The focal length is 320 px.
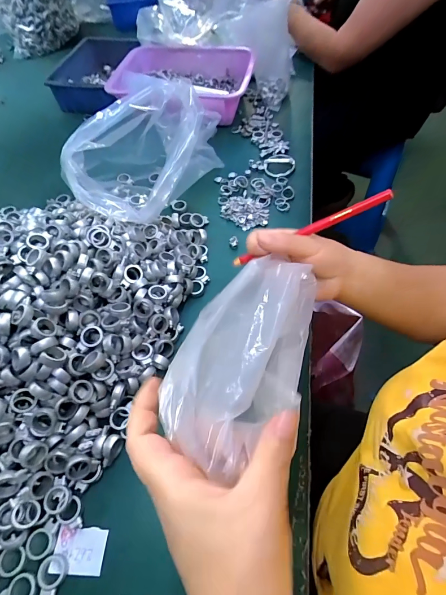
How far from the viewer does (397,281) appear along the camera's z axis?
0.343 m

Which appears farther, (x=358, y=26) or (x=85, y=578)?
(x=358, y=26)

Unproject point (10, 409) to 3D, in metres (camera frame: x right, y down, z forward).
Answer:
(-0.225, 0.119, 0.344)

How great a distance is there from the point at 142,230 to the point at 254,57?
20.64 inches

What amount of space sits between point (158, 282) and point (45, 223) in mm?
185

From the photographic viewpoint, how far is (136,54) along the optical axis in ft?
2.483

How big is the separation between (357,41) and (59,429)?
916mm

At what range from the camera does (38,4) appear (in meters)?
0.886

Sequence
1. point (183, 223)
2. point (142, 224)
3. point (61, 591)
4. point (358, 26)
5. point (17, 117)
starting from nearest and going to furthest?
point (61, 591) < point (142, 224) < point (183, 223) < point (358, 26) < point (17, 117)

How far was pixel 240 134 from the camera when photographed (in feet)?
2.243

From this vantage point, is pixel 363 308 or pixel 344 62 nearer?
pixel 363 308

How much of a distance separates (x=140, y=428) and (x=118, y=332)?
0.225m

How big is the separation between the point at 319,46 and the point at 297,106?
15.1 centimetres

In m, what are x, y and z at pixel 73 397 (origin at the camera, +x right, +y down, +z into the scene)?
(-0.168, 0.112, 0.365)

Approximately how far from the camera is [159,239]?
500mm

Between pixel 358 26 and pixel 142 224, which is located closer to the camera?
pixel 142 224

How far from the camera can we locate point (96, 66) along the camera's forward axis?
2.819 feet

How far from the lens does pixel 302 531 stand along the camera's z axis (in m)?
0.326

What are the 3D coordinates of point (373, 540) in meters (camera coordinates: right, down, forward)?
(0.099, 0.161, 0.215)

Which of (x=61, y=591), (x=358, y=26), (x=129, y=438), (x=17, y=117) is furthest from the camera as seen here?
(x=17, y=117)

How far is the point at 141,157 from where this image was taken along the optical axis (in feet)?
2.023

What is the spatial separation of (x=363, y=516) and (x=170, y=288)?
32.4 centimetres

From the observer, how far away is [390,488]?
0.239 metres
